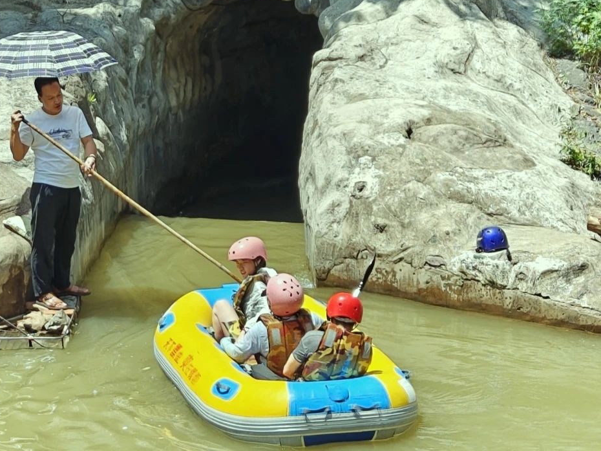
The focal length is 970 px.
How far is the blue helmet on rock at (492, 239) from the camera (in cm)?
737.1
